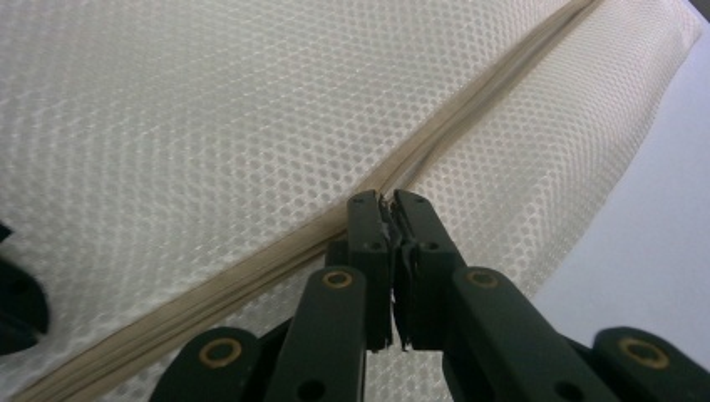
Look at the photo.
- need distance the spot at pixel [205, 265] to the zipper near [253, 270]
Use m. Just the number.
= 0.011
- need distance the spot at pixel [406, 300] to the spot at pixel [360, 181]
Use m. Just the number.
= 0.037
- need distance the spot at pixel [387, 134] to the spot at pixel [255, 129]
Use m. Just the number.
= 0.039
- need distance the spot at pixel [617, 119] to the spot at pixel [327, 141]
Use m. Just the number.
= 0.147
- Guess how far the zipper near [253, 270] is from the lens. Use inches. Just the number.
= 3.4
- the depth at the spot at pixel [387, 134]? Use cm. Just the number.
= 11.0
